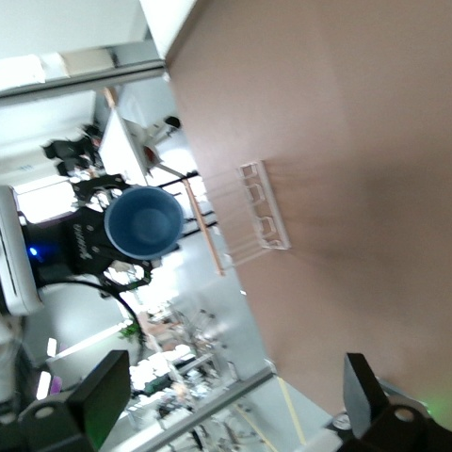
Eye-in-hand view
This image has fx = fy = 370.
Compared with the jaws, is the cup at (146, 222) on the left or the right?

Compared with the jaws, the cup at (146, 222) is off to the left.

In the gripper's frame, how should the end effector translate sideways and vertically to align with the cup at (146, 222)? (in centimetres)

Aligning the claw with the cup at (146, 222) in the end effector's frame takes 10.4 cm to the left and 4.1 cm up.

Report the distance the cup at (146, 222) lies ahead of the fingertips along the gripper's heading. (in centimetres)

The forward offset of the cup at (146, 222) from the gripper's fingertips along the tool axis is 20.5 cm.

